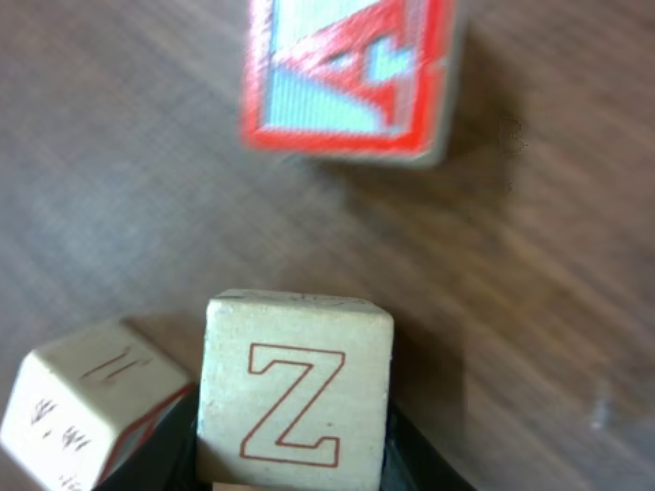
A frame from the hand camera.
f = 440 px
How far from point column 133, row 59 is point column 652, row 407 in cm? Roughly is fine.
Answer:
14 cm
Can you tell how far point column 257, row 107 is from the camera in cm? Roughly is fine.
Answer:
7 cm
How far is point column 100, row 448 from me, looking through this camera in cm? Roughly is fine.
Answer:
9 cm
Is point column 113, row 92 nearer than 20 cm to the camera or not? Write 1 for yes and 0 for no.
Answer:
1
